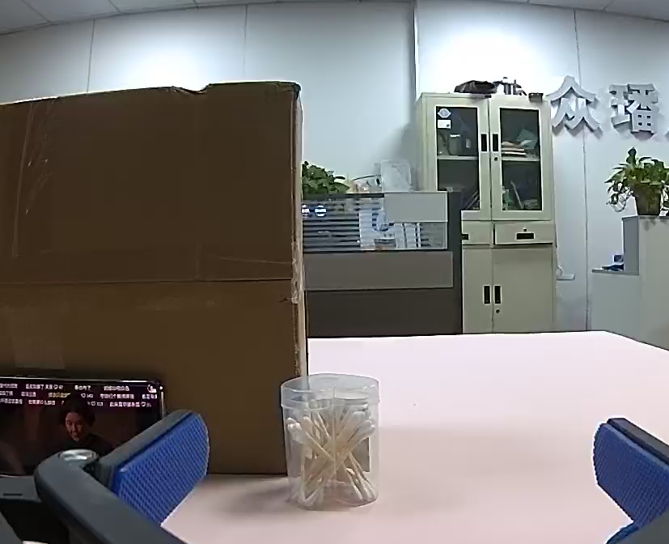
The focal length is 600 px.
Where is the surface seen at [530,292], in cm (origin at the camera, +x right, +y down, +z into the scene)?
(123.2, 13.1, 368.7)

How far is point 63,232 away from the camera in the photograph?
42.0 centimetres

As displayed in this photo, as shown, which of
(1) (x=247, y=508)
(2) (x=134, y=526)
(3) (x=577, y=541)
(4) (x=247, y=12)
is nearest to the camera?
(2) (x=134, y=526)

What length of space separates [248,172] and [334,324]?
1985 mm

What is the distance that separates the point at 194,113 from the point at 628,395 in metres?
0.52

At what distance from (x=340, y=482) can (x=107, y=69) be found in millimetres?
4459

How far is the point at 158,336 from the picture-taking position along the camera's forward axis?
42.2 cm

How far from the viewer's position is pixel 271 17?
4.10 m

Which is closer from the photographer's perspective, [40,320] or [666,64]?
[40,320]

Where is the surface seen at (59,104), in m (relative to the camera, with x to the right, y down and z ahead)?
(-0.215, -0.128, 0.422)

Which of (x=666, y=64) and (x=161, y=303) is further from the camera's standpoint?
(x=666, y=64)

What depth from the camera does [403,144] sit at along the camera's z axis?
4.08 meters

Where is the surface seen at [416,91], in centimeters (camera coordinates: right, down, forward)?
(55.5, -126.3, 408.9)

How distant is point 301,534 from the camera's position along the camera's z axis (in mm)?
331

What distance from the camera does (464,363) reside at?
811 millimetres

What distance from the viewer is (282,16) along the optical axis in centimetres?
409.5

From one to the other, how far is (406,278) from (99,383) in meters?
2.01

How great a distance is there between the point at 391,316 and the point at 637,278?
4.052 ft

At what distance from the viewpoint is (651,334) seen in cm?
258.3

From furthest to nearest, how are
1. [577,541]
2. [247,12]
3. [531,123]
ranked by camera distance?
[247,12] > [531,123] > [577,541]

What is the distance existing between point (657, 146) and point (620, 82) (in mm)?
558

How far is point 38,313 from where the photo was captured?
0.42 m

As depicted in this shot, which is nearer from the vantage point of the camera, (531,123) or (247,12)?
(531,123)
